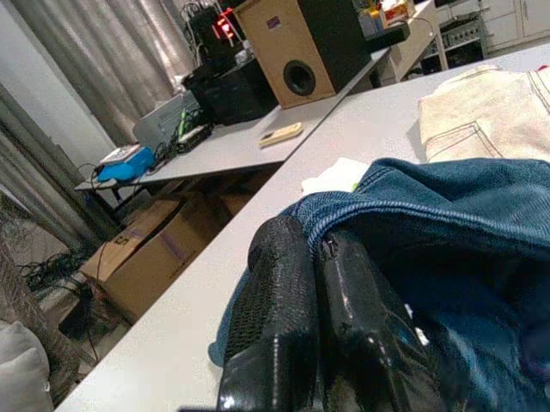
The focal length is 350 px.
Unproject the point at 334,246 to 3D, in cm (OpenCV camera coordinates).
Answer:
(1.2, 0.8, 7.7)

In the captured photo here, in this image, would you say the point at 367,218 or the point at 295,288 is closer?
the point at 295,288

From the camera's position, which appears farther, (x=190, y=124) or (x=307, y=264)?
(x=190, y=124)

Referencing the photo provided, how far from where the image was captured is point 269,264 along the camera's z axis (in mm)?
71

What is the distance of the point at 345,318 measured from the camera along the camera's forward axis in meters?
0.06

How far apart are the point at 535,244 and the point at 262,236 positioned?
0.08 meters

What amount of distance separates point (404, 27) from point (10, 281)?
4.568 feet

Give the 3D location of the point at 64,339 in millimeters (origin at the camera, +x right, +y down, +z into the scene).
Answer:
(-663, 404, 1079)

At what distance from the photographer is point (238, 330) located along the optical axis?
0.06 metres

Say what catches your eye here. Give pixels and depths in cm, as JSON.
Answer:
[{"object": "denim", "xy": [464, 222], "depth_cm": 9.0}]

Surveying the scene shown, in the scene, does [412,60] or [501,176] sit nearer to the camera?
[501,176]

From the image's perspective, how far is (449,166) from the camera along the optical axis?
0.989 ft

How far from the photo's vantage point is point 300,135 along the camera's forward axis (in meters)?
0.88

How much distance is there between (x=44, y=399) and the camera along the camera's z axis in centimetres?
88.5

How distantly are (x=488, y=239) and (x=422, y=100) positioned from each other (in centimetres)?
53.5

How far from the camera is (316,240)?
0.08 metres

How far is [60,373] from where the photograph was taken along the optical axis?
997 mm

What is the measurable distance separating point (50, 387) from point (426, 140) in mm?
1098
